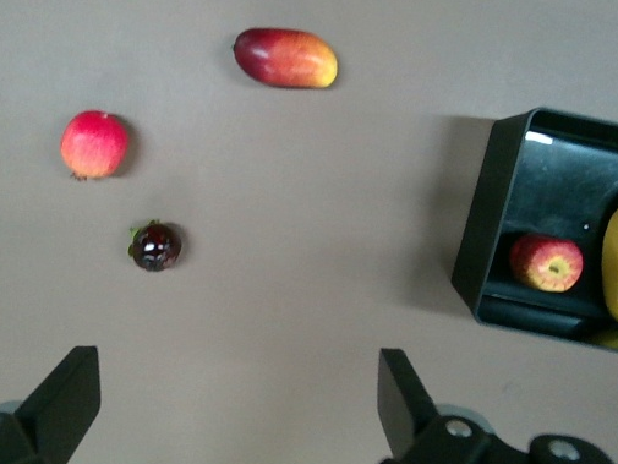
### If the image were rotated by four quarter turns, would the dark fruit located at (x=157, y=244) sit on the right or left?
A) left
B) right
A

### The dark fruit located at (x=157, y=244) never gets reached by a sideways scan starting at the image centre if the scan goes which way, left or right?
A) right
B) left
A

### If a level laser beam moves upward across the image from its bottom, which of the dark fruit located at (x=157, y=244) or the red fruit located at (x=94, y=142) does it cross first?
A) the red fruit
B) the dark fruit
B

